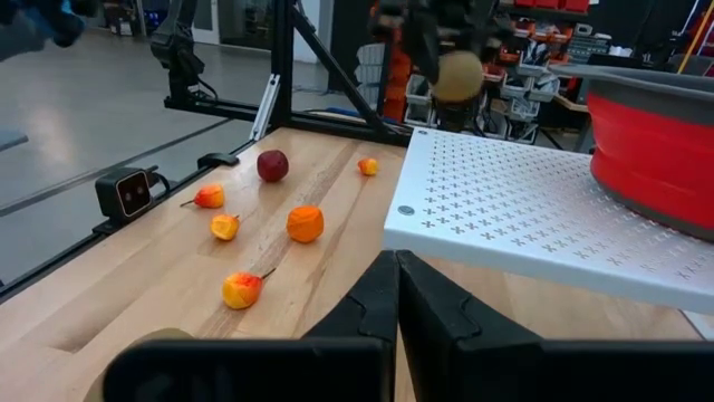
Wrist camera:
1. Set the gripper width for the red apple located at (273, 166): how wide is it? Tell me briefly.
It's about 0.045 metres across.
